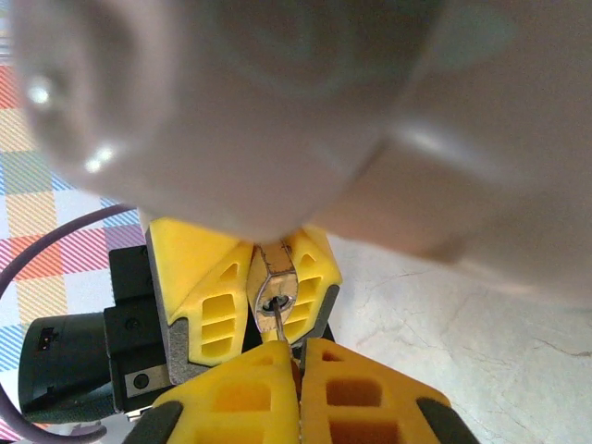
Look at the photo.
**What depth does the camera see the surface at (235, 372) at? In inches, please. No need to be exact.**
3 inches

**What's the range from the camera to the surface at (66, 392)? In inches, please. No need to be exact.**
8 inches

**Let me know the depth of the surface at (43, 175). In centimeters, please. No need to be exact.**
74 centimeters

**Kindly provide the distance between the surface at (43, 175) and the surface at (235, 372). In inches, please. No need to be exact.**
33 inches

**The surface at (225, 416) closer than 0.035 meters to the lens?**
no

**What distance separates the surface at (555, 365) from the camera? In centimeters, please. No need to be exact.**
16 centimeters

